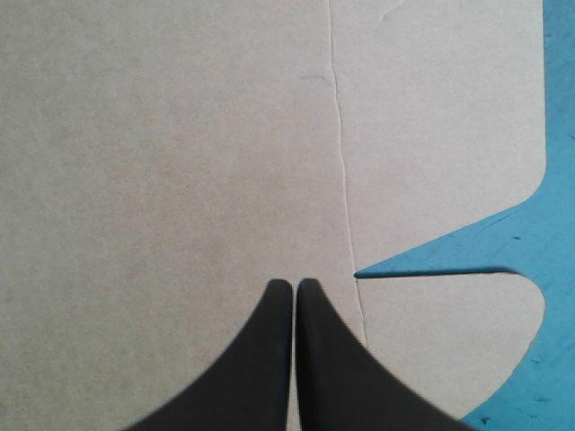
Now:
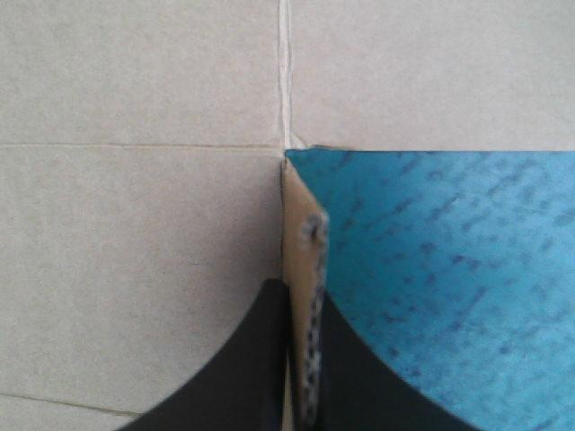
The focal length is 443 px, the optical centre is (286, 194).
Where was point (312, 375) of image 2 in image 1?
on the gripper
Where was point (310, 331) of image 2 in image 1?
on the gripper
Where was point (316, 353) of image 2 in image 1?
on the gripper
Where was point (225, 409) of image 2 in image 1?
on the gripper
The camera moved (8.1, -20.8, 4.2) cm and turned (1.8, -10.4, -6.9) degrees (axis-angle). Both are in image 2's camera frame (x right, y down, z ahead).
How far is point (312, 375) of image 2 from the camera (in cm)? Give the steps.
In image 1: it moves with the camera, so can't triangulate
Depth ≈ 7.7 cm
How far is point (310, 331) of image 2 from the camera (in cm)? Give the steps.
In image 1: it moves with the camera, so can't triangulate
Depth ≈ 8.9 cm
